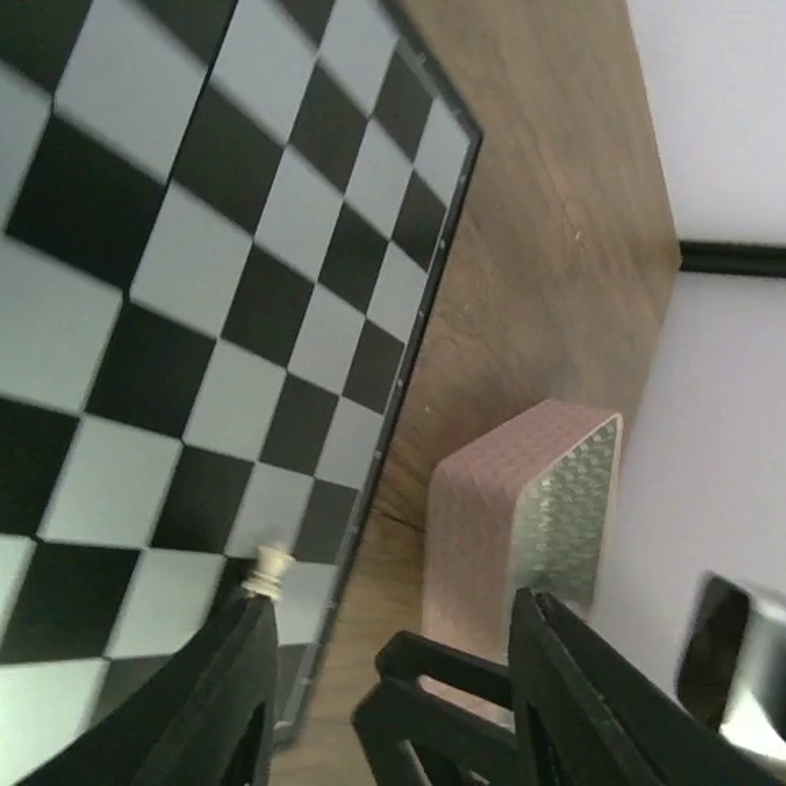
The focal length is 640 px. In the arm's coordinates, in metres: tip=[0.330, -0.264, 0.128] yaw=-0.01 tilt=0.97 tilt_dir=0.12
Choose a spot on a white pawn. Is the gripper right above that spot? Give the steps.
White pawn: at (274, 560)
Where the gripper would land: (35, 469)
Error right in the picture ≈ 0.071 m
Error up in the picture ≈ -0.061 m
Picture right, in the arm's axes = (cos(yaw), sin(yaw)) = (cos(-0.01), sin(-0.01)) = (1.000, -0.010)
Picture up, in the arm's axes = (-sin(yaw), cos(yaw)) = (0.010, 1.000)
Move = error right * picture right + error up * picture up = 0.071 * (1.000, -0.010) + (-0.061) * (0.010, 1.000) = (0.070, -0.062) m
Target = tip + move = (0.330, -0.264) + (0.070, -0.062) = (0.400, -0.326) m
Distance to move = sqrt(0.070^2 + (-0.062)^2) = 0.094 m
Lined up (within 0.02 m)? 0.094 >= 0.02, so no
